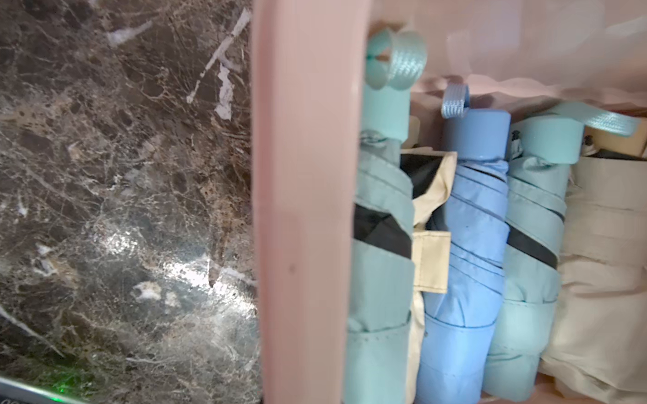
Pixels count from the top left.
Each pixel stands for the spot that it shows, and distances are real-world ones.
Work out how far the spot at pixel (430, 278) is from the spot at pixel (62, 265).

approx. 20.0 cm

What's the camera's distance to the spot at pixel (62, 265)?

approx. 16.0 cm

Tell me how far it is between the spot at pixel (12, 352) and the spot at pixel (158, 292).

approx. 8.6 cm

